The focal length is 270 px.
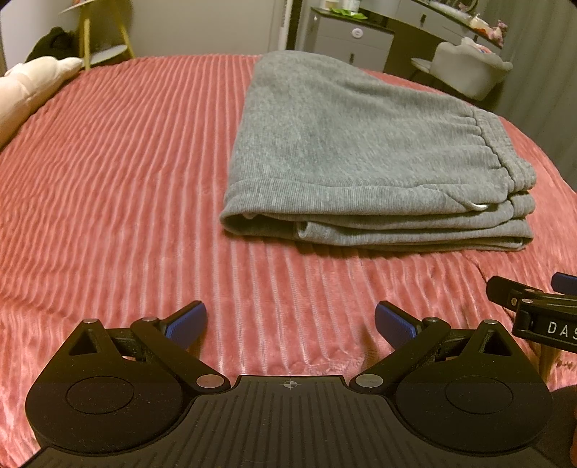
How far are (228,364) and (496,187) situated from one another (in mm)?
270

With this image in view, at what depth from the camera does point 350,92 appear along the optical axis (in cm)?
24.6

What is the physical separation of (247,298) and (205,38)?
5.668ft

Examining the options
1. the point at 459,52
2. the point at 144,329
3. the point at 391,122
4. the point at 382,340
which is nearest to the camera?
the point at 144,329

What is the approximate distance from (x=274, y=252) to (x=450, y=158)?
0.189 metres

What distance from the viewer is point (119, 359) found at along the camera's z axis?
0.063m

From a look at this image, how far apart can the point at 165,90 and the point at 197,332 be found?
0.342 m

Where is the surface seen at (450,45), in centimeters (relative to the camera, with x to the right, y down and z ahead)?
(76.8, -91.4, 85.6)

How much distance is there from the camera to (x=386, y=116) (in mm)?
255

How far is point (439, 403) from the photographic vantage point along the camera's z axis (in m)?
0.049

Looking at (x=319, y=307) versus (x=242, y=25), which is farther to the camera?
(x=242, y=25)

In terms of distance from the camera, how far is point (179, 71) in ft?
1.144

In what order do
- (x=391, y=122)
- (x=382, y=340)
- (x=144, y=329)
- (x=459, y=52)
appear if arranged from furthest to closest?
(x=459, y=52) → (x=391, y=122) → (x=382, y=340) → (x=144, y=329)

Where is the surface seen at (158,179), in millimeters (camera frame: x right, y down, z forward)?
(-111, -51, 211)

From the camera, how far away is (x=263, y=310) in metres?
0.161

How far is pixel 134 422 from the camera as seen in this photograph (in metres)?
0.043

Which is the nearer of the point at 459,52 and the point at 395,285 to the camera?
the point at 395,285

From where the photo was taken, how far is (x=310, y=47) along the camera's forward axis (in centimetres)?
109.3

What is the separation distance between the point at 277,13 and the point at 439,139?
153.5 centimetres

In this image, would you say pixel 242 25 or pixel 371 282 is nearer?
pixel 371 282

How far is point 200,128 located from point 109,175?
0.108 meters

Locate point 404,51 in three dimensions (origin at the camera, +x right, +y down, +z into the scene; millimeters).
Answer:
(606, -977, 1064)

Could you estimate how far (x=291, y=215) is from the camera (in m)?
0.165
